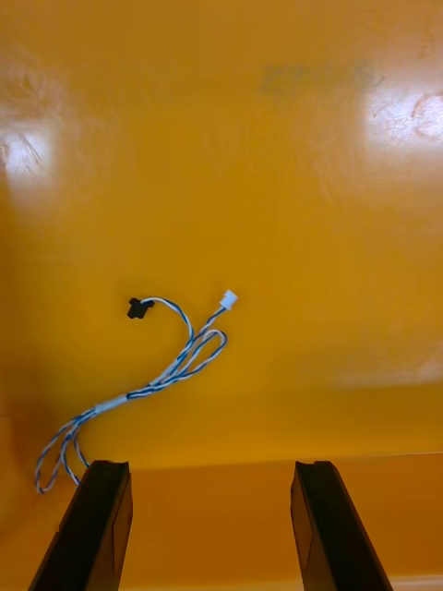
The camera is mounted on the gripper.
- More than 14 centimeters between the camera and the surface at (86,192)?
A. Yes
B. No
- A
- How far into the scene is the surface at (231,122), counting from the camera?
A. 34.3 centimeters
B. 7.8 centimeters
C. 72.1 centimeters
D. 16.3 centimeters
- D
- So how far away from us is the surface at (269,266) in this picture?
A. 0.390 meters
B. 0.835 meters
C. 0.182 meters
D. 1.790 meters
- C
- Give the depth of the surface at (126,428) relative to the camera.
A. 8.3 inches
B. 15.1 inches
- A
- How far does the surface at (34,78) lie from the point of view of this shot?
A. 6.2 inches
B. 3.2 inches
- A
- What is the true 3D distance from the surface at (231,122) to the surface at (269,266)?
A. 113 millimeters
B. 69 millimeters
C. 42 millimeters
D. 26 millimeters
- B
